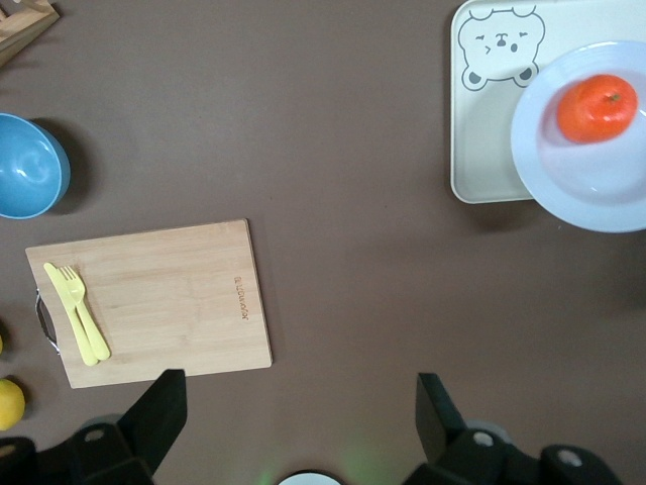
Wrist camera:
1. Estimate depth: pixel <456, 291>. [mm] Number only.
607
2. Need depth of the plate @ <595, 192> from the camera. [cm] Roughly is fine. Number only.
57
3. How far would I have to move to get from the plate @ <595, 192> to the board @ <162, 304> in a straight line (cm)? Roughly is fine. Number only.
66
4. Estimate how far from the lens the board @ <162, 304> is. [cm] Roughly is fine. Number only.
59
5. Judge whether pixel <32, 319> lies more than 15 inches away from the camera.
yes
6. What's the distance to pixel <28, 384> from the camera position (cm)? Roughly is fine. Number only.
64
